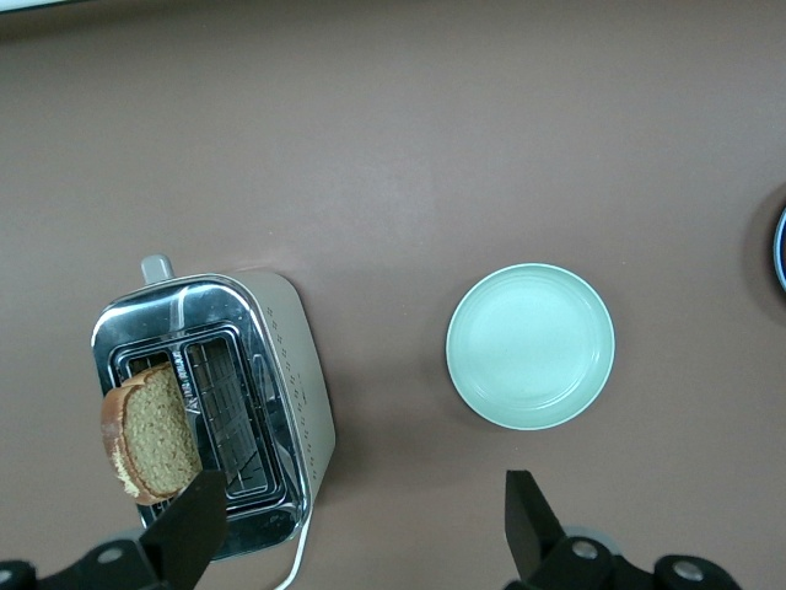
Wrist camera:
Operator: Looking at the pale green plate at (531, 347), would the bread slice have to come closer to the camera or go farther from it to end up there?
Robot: farther
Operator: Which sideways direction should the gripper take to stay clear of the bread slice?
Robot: right
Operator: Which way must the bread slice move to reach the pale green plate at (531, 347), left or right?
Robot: right
